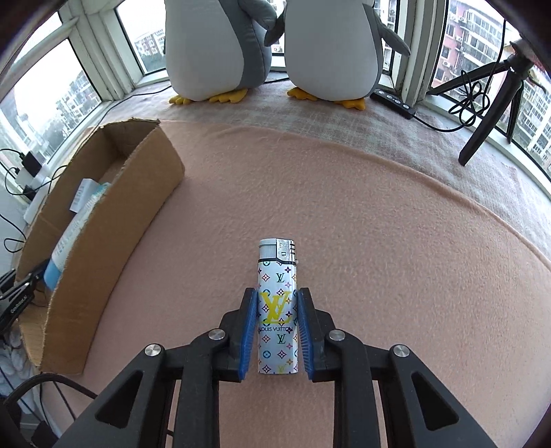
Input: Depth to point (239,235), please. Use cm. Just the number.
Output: 16.1
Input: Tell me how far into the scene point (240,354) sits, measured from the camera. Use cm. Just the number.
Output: 6.9
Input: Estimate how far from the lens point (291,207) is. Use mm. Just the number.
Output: 166
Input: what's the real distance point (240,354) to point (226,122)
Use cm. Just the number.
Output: 25.4
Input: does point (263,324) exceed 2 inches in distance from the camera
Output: yes
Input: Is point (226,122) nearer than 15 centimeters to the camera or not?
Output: no
